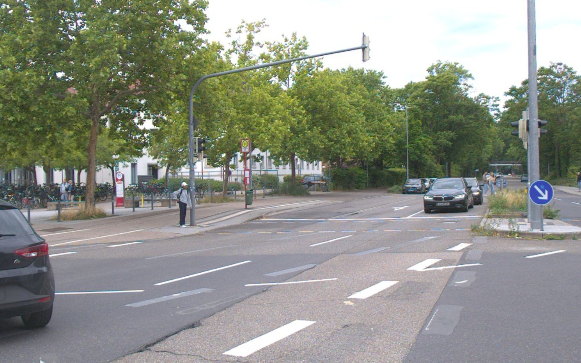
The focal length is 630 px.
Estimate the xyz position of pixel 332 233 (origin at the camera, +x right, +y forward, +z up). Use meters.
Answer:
(1.25, 19.17, -1.52)

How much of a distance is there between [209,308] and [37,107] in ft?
54.9

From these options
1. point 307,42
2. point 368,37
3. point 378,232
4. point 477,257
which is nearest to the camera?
point 477,257

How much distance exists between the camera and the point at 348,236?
700 inches

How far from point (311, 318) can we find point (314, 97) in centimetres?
4195

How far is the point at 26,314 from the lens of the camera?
5.96 m

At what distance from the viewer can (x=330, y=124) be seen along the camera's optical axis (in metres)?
50.2

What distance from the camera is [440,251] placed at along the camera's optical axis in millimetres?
13243

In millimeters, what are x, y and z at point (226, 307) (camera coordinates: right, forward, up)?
(-798, 7905, -1510)

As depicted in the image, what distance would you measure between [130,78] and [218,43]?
950 centimetres

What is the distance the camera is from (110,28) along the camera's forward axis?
22.6 metres

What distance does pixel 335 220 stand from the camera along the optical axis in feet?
85.2

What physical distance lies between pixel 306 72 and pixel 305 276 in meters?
40.9

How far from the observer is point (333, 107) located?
4872cm

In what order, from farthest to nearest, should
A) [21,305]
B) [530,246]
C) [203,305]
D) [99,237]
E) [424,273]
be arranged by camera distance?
[99,237], [530,246], [424,273], [203,305], [21,305]

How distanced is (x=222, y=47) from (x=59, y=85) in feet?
54.4

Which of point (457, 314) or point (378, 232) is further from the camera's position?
point (378, 232)

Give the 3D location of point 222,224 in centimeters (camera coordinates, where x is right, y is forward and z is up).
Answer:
(-273, 2525, -166)

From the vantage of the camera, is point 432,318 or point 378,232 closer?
point 432,318

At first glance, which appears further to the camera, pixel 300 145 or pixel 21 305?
pixel 300 145

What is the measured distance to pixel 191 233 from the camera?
22.2 m

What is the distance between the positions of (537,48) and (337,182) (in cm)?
4746

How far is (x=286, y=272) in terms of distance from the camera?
1096cm
